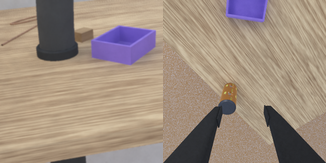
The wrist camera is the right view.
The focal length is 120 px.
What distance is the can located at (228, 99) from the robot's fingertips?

About 22.4 cm

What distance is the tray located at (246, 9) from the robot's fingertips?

About 35.1 cm

